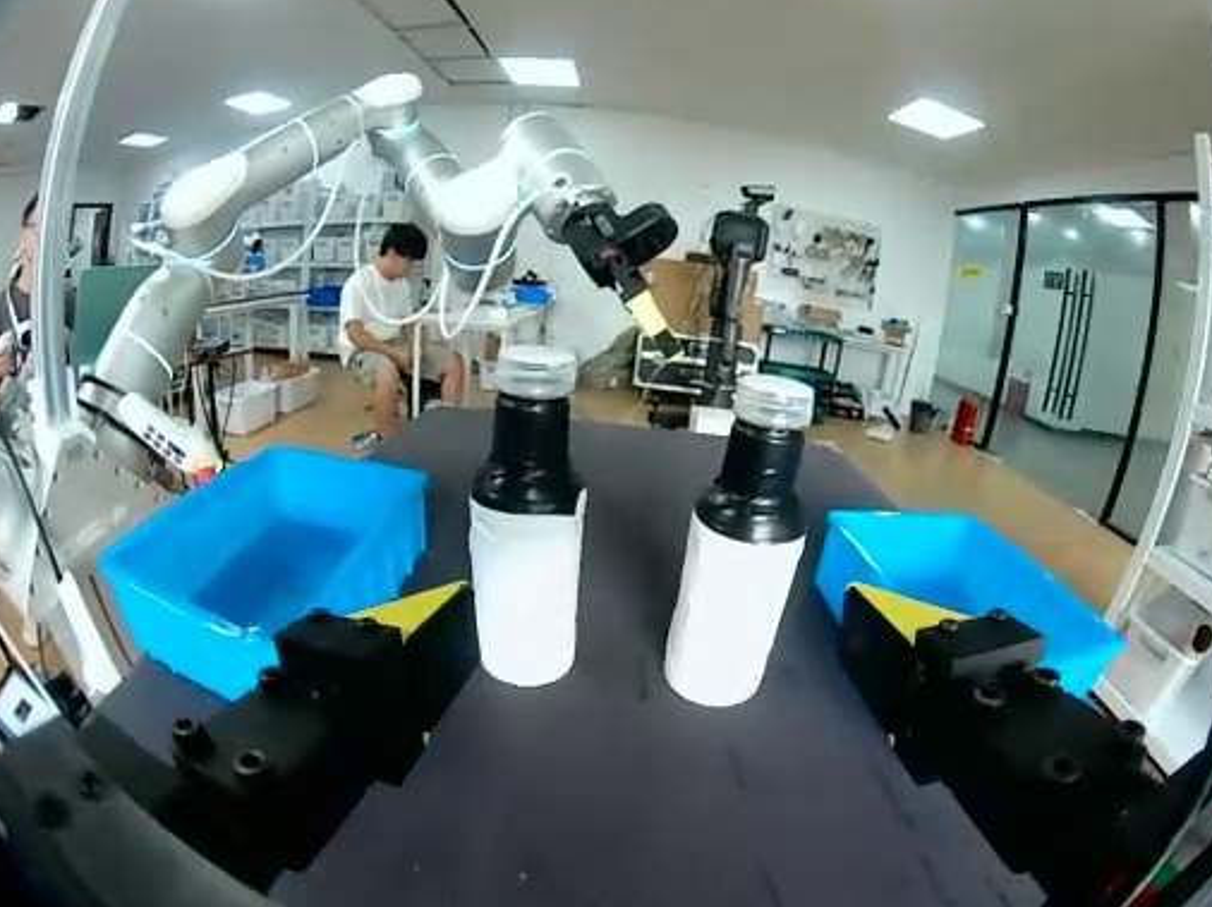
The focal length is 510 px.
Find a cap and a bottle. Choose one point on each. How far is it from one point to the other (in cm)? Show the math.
Cap: pixel (770, 400), depth ≈ 23.8 cm
Bottle: pixel (748, 515), depth ≈ 24.7 cm
Offset across the image ≈ 5.7 cm
Depth offset = 24.7 - 23.8 = 0.9 cm
Straight-line distance = sqrt(offset across the image^2 + depth offset^2) = sqrt(5.7^2 + 0.9^2) = 5.8 cm
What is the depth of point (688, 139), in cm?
405.6
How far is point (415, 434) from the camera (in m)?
0.630
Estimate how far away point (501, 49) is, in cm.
271.1
